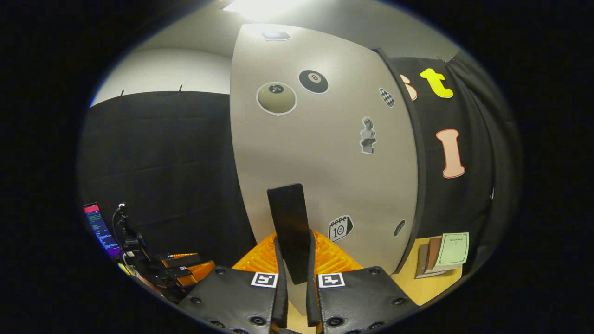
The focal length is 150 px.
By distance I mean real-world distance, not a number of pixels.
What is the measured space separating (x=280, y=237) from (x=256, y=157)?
3.53 inches

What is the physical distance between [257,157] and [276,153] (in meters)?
0.02

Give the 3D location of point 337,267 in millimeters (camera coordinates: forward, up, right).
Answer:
(80, -78, 28)

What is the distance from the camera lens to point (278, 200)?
11.9 cm

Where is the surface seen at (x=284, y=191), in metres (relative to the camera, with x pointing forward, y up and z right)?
(0.122, -0.020, -0.011)

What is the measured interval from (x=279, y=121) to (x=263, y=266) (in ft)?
0.52

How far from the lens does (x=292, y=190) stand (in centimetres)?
12.4

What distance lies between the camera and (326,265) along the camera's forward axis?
8.5 cm

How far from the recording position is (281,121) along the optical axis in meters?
0.16

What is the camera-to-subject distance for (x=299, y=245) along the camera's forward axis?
12.3cm

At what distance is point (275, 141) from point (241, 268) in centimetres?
13.9

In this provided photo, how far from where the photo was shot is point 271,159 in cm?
15.3

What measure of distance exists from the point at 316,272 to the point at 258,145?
0.452 feet

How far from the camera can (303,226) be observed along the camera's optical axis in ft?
0.41

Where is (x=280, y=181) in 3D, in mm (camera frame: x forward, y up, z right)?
(155, -13, -18)

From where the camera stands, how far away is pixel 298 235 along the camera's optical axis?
12.4 centimetres

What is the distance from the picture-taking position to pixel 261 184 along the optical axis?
5.76 inches

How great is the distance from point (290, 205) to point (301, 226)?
0.083 ft
